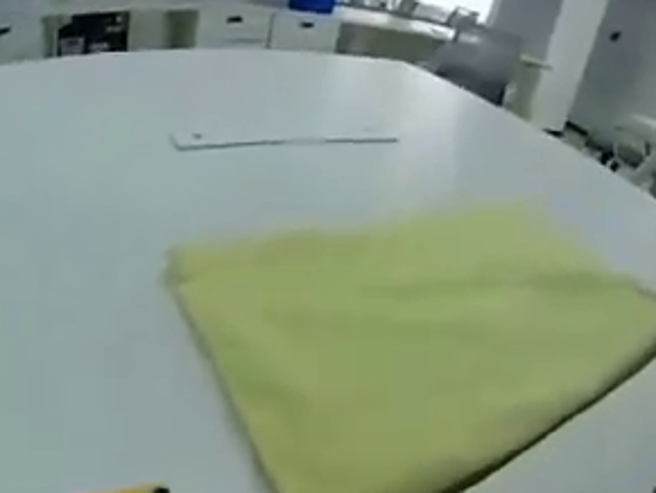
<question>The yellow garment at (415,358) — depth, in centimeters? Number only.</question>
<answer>27.7</answer>
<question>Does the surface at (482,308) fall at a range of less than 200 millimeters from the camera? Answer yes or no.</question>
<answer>no</answer>
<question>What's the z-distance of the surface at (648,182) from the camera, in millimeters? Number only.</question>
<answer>2150</answer>
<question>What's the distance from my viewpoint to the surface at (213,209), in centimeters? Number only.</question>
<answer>40.0</answer>
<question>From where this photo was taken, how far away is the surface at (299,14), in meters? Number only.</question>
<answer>2.331</answer>
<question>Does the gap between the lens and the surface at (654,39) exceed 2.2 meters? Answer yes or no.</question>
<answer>yes</answer>
